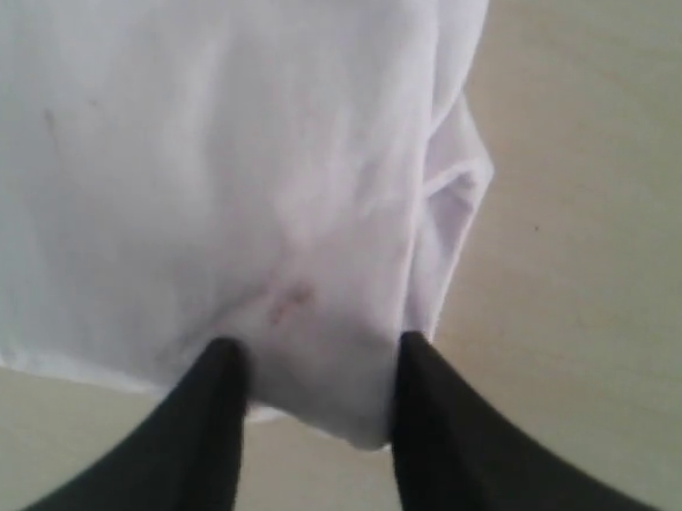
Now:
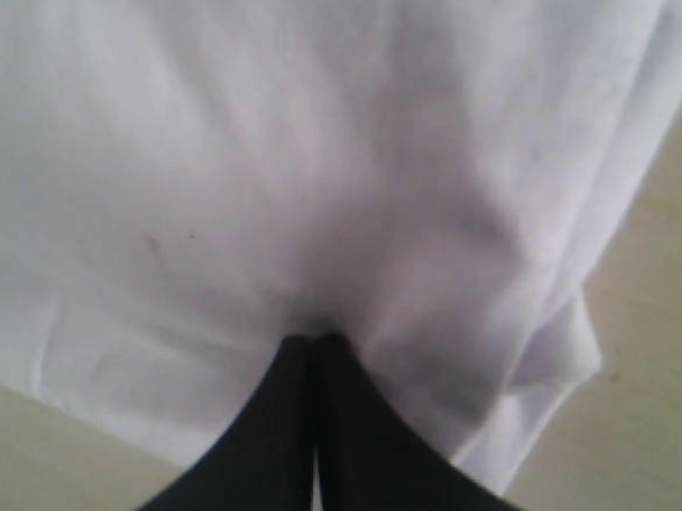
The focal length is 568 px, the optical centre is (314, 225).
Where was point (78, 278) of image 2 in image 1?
out of view
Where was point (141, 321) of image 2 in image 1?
out of view
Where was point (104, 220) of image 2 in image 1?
out of view
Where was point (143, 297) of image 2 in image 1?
out of view
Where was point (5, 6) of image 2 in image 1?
out of view
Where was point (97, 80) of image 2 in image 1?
out of view
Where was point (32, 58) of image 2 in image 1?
out of view
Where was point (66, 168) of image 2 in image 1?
out of view
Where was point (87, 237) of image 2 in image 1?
out of view
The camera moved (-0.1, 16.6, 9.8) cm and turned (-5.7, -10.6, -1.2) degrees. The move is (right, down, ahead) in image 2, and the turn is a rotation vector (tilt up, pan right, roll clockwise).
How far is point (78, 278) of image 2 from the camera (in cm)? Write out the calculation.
Same point in image 1: out of view, so can't triangulate
Estimated depth ≈ 14.3 cm
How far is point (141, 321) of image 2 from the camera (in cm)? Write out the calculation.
Same point in image 1: out of view, so can't triangulate
Estimated depth ≈ 14.0 cm
